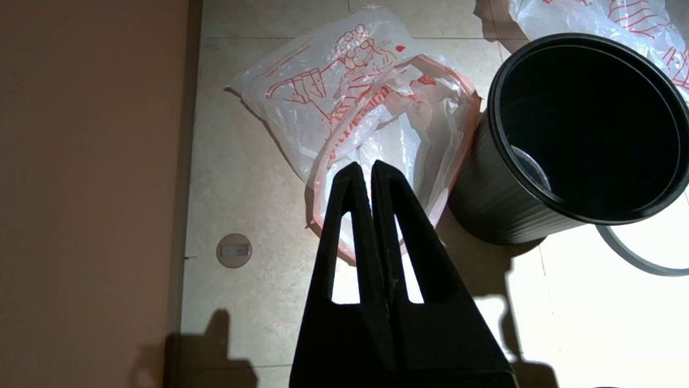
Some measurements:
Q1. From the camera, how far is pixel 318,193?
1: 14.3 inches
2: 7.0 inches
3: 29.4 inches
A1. 3

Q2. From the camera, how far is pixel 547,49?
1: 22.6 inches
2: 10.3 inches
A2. 1

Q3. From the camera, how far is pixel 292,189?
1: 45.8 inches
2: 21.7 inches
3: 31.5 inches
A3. 3

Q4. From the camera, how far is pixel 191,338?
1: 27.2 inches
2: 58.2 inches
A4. 1

